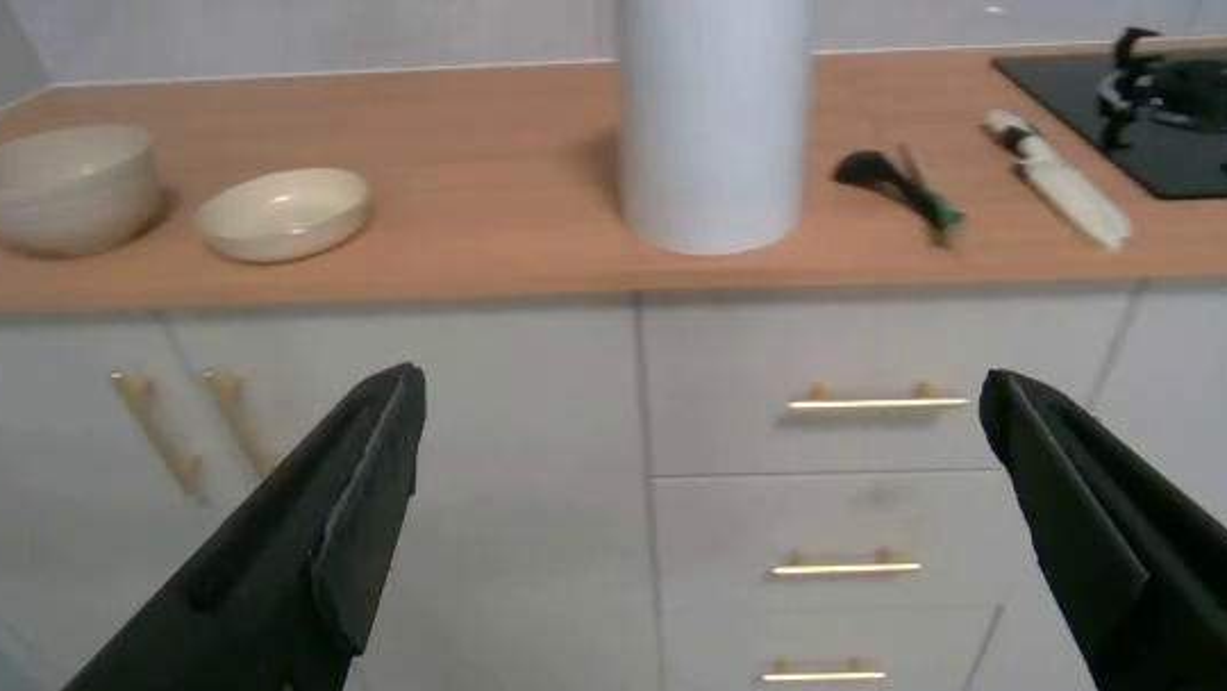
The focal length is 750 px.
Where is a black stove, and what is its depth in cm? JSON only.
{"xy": [1225, 103], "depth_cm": 72.7}
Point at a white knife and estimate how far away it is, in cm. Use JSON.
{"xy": [1057, 176], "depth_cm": 62.2}
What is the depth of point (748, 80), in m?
0.481
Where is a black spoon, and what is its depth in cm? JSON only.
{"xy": [896, 185], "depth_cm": 61.1}
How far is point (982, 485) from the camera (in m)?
0.712
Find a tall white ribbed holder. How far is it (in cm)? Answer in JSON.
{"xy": [712, 114], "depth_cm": 49.1}
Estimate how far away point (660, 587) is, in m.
0.810
